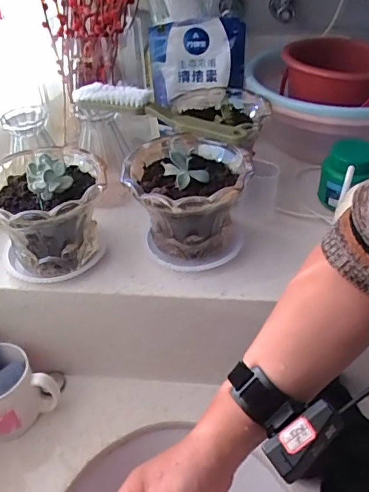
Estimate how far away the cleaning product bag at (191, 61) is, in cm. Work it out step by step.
Opposite edges: (149, 55), (244, 55)
Real span: about 15.5 cm
Span in pixels = 244 - 149 = 95 px
Focal length: about 470 px
Depth = focal length * real span / span in pixels = 470 * 15.5 / 95 = 76.7 cm
